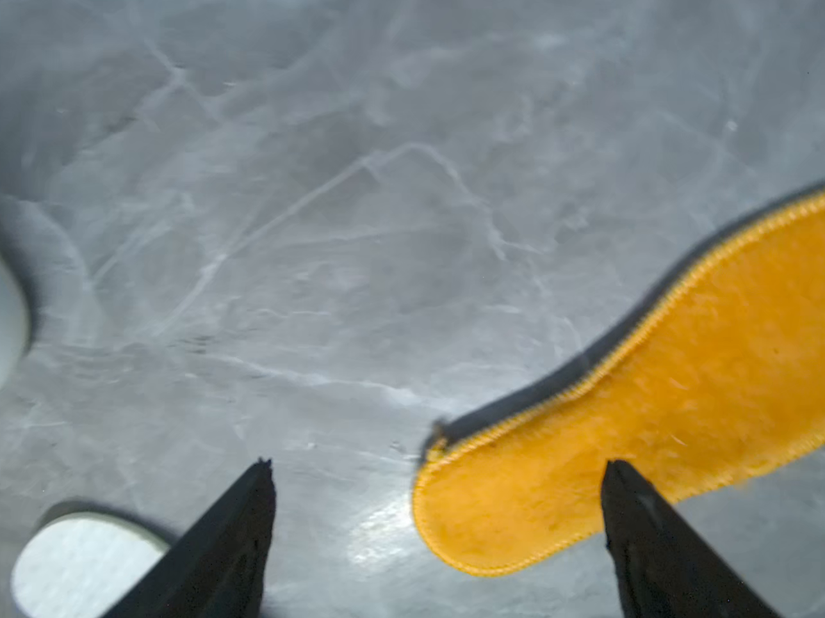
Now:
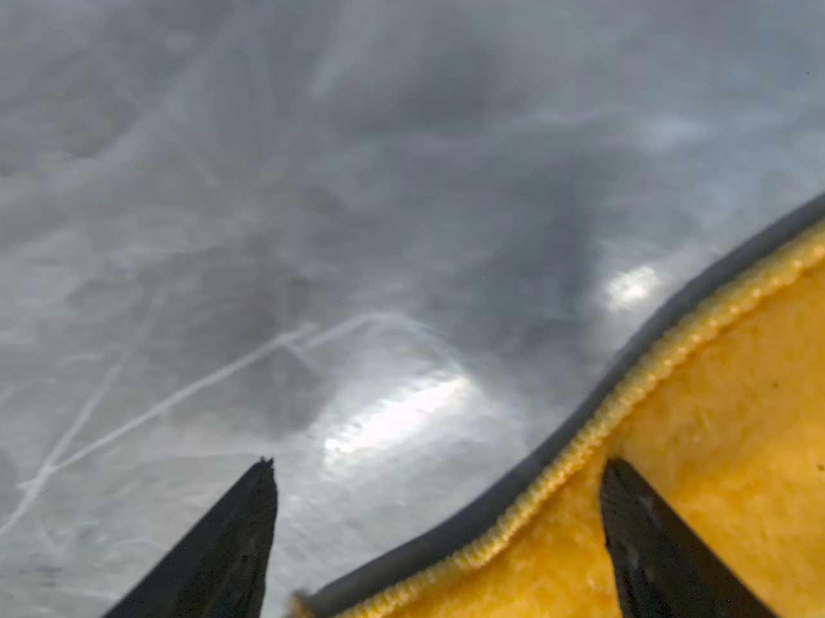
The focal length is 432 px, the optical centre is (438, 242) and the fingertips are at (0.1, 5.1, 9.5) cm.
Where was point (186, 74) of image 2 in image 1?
[333, 29]
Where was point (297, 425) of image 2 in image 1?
[366, 217]
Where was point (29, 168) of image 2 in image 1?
[255, 75]
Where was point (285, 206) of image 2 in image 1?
[371, 87]
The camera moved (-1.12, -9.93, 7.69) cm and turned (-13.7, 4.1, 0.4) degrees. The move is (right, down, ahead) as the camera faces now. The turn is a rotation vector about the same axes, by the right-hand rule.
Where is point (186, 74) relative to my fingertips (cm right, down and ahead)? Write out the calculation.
In image 1: (333, 29)
Lens distortion: small, but non-square pixels can throw off triangulation
Estimated depth ~ 8.2 cm
Right of the camera ~ -4.8 cm
Down from the camera ~ -3.0 cm
Offset = (right, down, depth) - fingertips = (-4.8, -3.0, 8.2) - (0.1, 5.1, 9.5) = (-4.9, -8.1, -1.3) cm
Would closing now pinch that exact spot? no
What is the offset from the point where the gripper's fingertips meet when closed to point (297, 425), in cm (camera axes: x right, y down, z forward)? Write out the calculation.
In image 1: (366, 217)
Lens distortion: small
Without the rotation = (366, 217) rotated by (13.7, -4.1, -0.4) degrees = (329, 109)
Disparity in y = 109 - 425 = -316 px
Pixels from centre = 109 - 242 = -133 px
Depth = (focal length * move down - pixels from centre * move ahead) / disparity = (432 * (-9.93) - (-133) * 7.69) / (-316) = (-4289.76 - (-1022.77)) / (-316) = -3266.99 / (-316) = 10.3 cm
Right of the camera ~ -3.4 cm
Down from the camera ~ 4.1 cm
Offset = (right, down, depth) - fingertips = (-3.4, 4.1, 10.3) - (0.1, 5.1, 9.5) = (-3.5, -1.0, 0.8) cm
Would closing now pinch that exact spot? maybe
